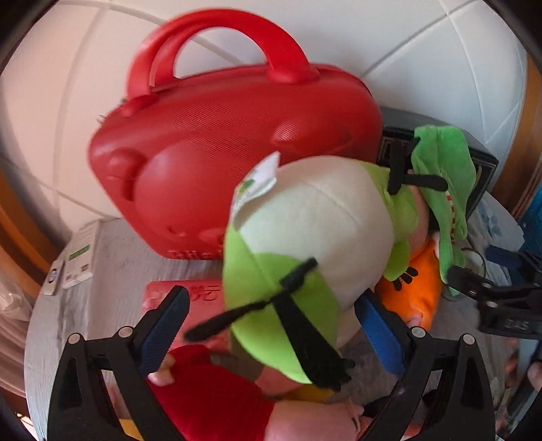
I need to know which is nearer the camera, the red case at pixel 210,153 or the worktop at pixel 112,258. the red case
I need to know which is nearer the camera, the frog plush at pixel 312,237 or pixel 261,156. the frog plush at pixel 312,237
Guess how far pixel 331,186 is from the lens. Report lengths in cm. around 8.1 cm
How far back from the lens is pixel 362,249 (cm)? around 8.0 cm
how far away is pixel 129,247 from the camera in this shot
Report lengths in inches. around 12.4 in
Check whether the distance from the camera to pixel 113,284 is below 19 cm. no
